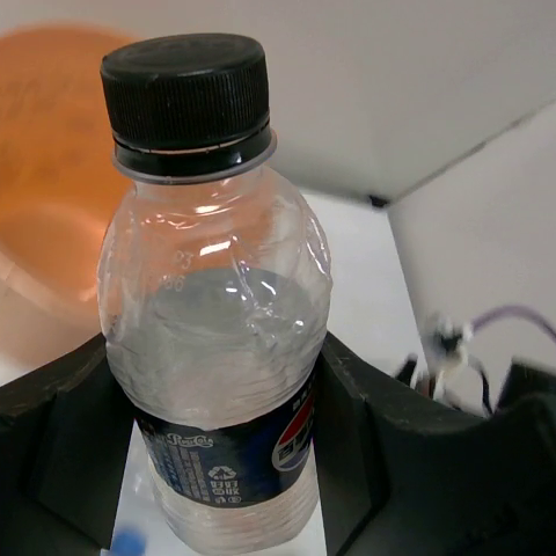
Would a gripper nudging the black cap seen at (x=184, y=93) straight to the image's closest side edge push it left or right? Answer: left
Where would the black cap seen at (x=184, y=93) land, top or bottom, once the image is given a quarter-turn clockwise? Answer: top
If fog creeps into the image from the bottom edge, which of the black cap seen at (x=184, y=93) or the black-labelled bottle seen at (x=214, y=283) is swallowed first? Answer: the black-labelled bottle
